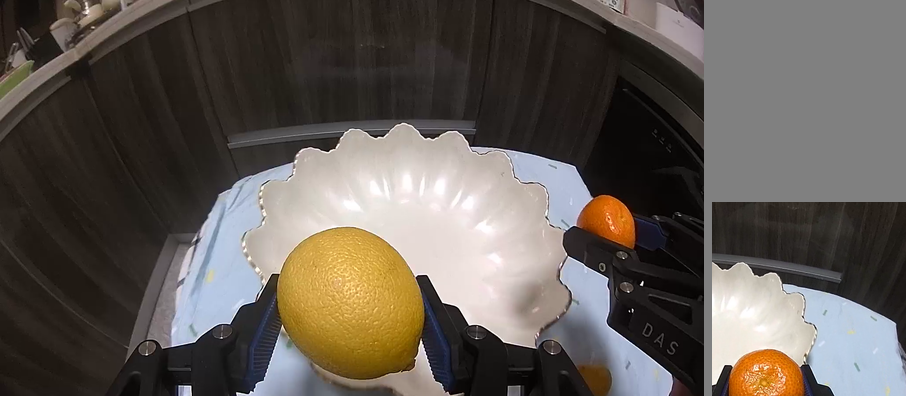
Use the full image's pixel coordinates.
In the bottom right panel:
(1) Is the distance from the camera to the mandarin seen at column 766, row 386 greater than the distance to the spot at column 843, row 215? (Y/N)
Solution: N
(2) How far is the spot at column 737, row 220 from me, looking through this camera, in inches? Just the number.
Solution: 19.1
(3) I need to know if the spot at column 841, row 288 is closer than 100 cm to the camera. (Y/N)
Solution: Y
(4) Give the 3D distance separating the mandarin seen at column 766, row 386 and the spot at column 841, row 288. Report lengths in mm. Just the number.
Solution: 553
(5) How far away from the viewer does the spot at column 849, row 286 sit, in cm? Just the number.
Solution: 60.8
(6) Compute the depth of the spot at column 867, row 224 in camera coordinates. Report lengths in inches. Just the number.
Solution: 18.7
